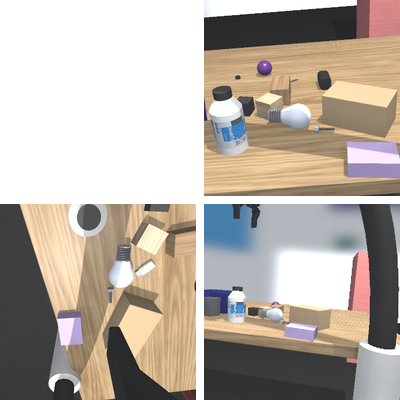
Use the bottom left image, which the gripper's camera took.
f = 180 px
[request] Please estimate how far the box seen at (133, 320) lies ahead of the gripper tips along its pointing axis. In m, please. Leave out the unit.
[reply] 0.232
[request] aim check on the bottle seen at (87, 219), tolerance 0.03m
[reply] no
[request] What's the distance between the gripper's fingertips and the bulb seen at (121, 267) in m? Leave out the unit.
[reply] 0.273
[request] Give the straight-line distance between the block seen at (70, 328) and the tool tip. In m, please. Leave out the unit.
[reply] 0.322
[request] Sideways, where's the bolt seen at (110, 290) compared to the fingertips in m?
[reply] right: 0.087
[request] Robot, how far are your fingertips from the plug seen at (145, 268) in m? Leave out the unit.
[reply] 0.322
